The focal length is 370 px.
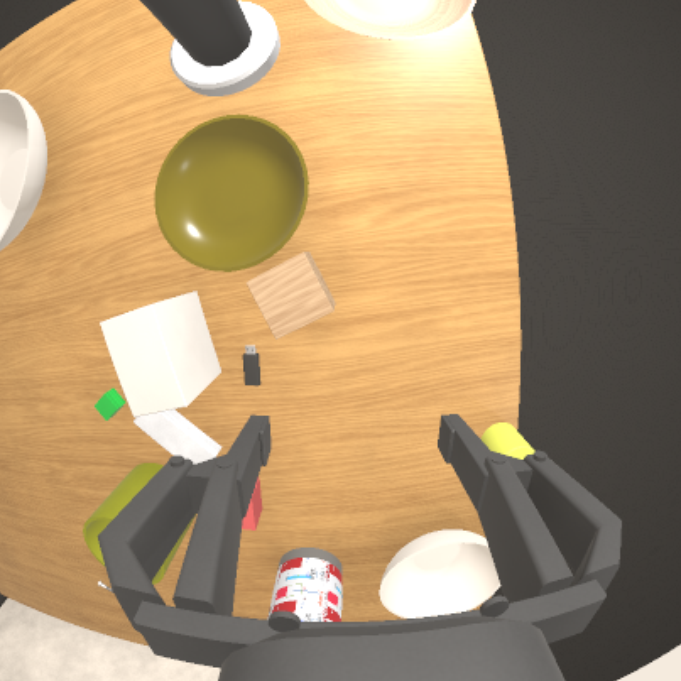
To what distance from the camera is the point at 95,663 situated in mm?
374

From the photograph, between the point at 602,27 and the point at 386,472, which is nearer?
the point at 386,472

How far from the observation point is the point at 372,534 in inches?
13.14

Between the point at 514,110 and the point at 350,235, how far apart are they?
3.879 ft

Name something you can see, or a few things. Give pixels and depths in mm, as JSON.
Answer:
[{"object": "plug", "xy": [250, 365], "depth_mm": 288}, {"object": "block", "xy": [291, 294], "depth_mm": 238}, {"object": "bowl", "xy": [232, 193], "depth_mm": 259}, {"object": "box", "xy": [163, 354], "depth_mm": 215}, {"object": "cylinder", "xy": [506, 441], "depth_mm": 272}]

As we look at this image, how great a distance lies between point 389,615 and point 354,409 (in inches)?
11.56

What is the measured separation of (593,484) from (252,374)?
1740 millimetres

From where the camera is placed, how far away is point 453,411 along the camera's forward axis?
0.30m

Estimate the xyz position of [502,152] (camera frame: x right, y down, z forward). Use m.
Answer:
(0.130, -0.149, 0.252)

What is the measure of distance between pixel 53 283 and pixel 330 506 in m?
0.34

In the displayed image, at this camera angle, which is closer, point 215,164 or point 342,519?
point 215,164

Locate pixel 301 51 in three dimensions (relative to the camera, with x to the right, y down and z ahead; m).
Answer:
(-0.029, -0.231, 0.234)

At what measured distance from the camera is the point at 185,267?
276mm

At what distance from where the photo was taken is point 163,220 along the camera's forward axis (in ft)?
0.80

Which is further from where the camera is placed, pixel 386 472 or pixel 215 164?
pixel 386 472

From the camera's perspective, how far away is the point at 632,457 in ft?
4.31

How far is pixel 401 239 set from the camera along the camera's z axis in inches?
10.63

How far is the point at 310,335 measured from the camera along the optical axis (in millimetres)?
288
